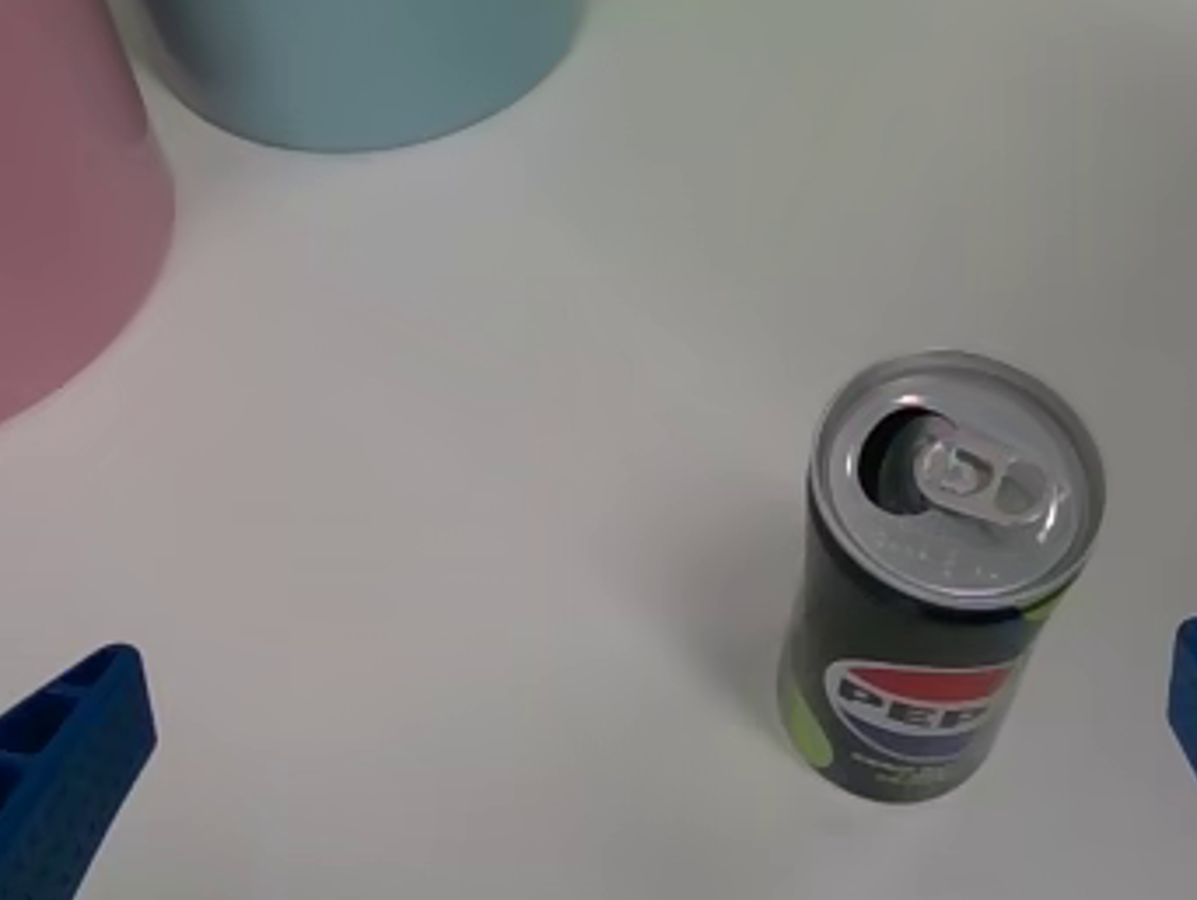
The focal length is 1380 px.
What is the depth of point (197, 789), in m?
0.311
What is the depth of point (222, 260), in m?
0.409
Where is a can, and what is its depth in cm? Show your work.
Position in the image: (939, 530)
Endpoints: (807, 548), (1051, 609)
Span in pixels = sqrt((1051 - 807)**2 + (609 - 548)**2) = 252 px
Actual span ~ 4.3 cm
Depth = focal length * actual span / span in pixels = 1380 * 4.3 / 252 = 23.5 cm
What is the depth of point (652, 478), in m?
0.360
